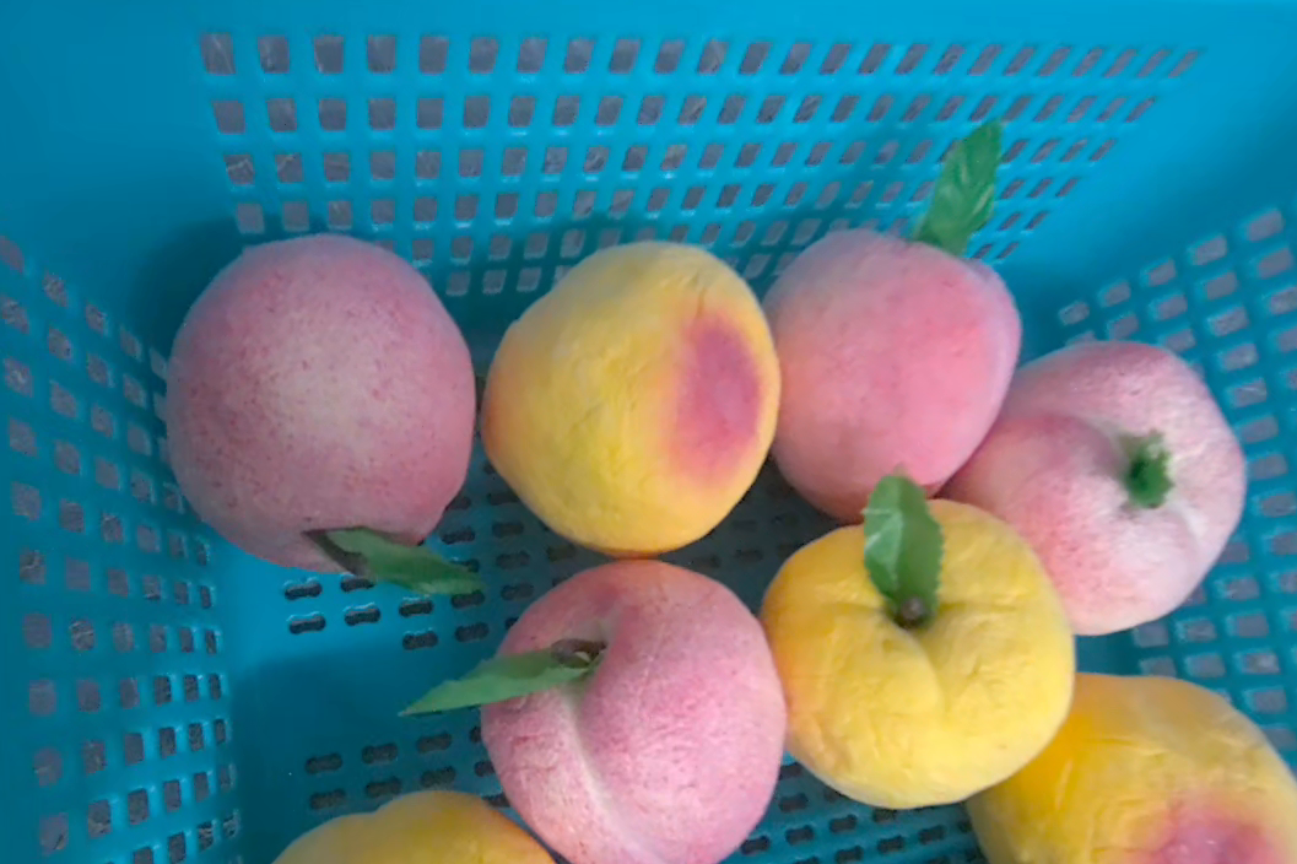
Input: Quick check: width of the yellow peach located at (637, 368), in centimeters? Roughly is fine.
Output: Around 7 centimeters, I'd say.
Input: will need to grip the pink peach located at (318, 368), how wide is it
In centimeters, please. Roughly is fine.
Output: roughly 6 centimeters
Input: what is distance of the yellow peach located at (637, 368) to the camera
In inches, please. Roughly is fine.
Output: Looks like 7 inches.
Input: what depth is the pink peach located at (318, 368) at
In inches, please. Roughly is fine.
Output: Roughly 7 inches.
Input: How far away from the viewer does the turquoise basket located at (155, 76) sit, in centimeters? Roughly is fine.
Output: It's roughly 16 centimeters from the lens.
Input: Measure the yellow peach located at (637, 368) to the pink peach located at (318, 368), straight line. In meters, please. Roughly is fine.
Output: About 0.07 meters, straight-line.
